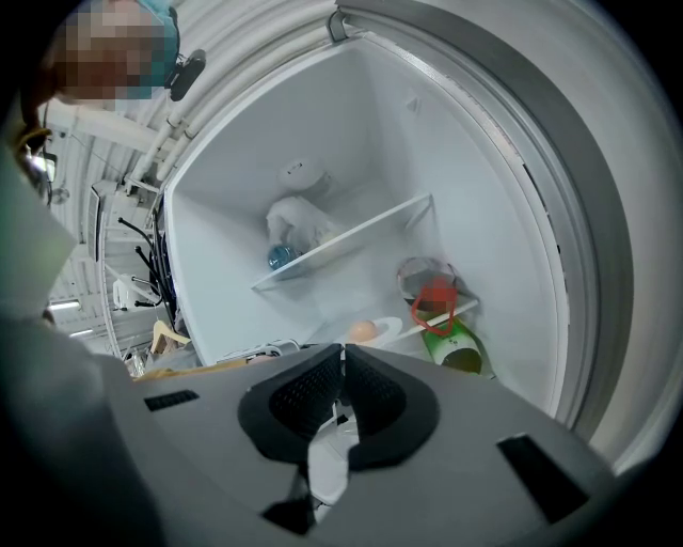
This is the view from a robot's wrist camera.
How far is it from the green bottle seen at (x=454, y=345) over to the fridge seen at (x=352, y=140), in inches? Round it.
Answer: Just about 18 in.
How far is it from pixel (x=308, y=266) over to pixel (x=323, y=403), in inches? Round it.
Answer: Just about 17 in.
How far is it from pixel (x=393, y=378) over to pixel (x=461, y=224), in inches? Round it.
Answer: Just about 9 in.
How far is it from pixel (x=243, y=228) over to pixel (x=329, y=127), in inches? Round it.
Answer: Just about 12 in.
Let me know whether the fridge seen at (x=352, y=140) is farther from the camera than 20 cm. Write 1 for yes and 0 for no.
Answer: 1
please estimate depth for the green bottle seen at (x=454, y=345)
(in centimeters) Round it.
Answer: Roughly 24 cm.
